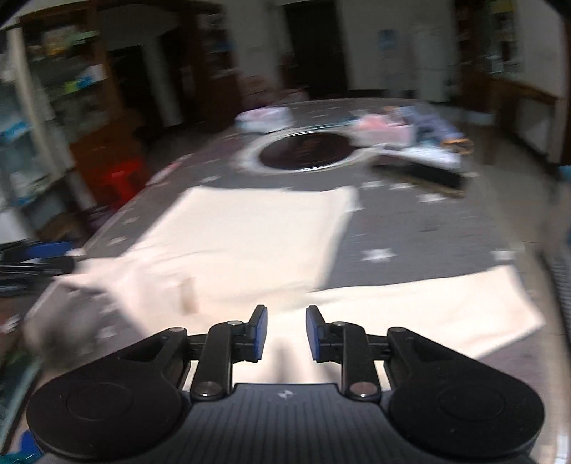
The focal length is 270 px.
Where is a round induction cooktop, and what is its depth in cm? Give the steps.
Location: (310, 150)
Opposite edges: (258, 157), (351, 145)
Apparent size = sqrt((351 - 258)^2 + (157 - 145)^2) = 94 px
True size ≈ 20.4 cm
Distance = focal length * true size / apparent size = 270 * 20.4 / 94 = 58.6 cm
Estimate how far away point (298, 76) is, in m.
3.938
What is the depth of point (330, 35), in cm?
348.2
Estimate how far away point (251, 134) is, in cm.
72.6
